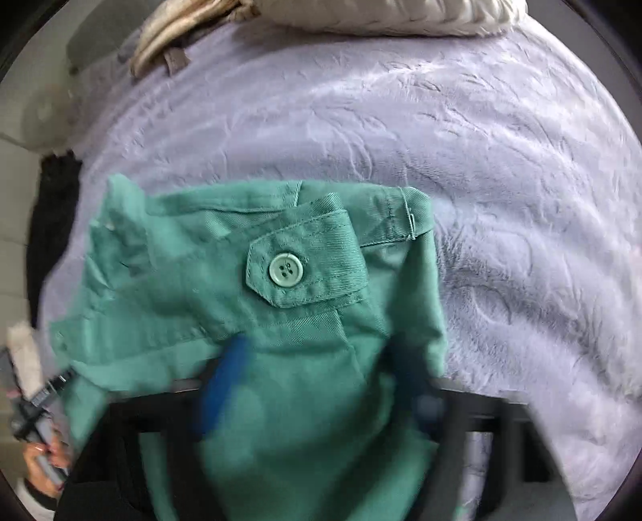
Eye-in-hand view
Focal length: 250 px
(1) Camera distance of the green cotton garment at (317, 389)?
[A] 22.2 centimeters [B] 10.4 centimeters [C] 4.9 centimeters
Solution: [B]
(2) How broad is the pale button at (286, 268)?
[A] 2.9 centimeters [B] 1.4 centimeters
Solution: [B]
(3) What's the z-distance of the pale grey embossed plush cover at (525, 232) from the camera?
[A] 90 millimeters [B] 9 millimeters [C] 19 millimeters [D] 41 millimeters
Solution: [A]
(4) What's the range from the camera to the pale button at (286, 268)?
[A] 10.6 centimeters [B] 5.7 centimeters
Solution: [A]
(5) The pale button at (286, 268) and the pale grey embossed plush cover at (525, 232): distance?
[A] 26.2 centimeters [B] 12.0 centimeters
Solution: [B]
